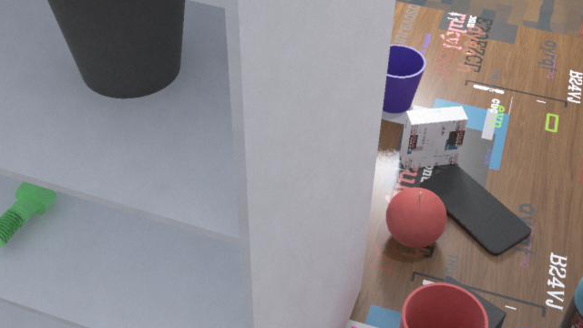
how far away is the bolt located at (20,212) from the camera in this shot 54.9 centimetres or so.
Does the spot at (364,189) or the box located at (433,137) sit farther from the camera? The box located at (433,137), I'd say.
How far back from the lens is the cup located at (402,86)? Roughly 105.2 centimetres from the viewpoint.
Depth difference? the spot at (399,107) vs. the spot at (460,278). Close to 20.6 centimetres.
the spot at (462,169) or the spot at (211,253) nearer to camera The spot at (211,253) is closest.
